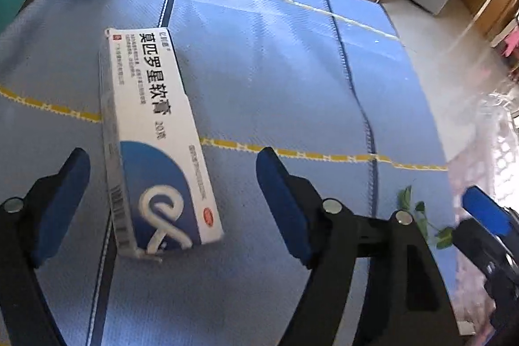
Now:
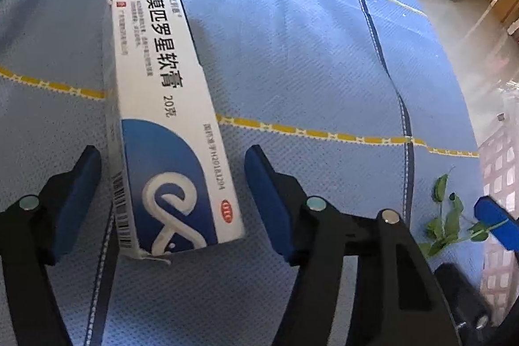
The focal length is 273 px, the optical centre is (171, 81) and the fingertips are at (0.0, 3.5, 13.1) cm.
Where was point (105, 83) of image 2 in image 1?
[102, 107]
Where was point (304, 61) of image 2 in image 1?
[277, 88]
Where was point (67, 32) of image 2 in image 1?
[66, 58]
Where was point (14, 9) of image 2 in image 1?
[18, 35]
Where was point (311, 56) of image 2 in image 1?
[284, 83]
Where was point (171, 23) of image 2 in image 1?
[161, 56]
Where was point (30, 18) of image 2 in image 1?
[32, 43]
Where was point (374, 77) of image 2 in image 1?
[342, 101]
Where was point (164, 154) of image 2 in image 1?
[156, 170]
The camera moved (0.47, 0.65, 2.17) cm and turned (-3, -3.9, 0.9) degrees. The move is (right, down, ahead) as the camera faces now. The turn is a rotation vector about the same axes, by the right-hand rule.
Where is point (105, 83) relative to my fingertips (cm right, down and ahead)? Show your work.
Match in image 1: (102, 107)
Lens distortion: small
Without the rotation = (102, 107) rotated by (3, 3.9, -0.9) degrees = (122, 93)
Parallax in x = 122 - 105 = 17 px
Pixels from centre = 122 - 171 = -49 px
Depth = (focal length × move right - pixels from centre × move ahead) / parallax = (273 × 0.47 - (-49) × 2.17) / 17 = (128.31 - (-106.33)) / 17 = 234.64 / 17 = 13.8 cm
Right of the camera = (x - centre x) × depth / focal length = (105 - 171) × 13.8 / 273 = -3.3 cm
Down from the camera = (y - centre y) × depth / focal length = (83 - 81) × 13.8 / 273 = 0.1 cm
From the fingertips = (right, down, depth) - fingertips = (-3.3, 0.1, 13.8) - (0.0, 3.5, 13.1) = (-3.3, -3.4, 0.7) cm
If I closed now, would that point be between the fingertips? no
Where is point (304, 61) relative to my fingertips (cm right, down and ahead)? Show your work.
Match in image 1: (277, 88)
Lens distortion: too large to triangulate
Estimated depth ≈ 15.2 cm
Right of the camera ≈ 8.1 cm
Down from the camera ≈ -1.2 cm
From the fingertips = (right, down, depth) - fingertips = (8.1, -1.2, 15.2) - (0.0, 3.5, 13.1) = (8.1, -4.7, 2.1) cm
If I closed now, would that point be between the fingertips? no
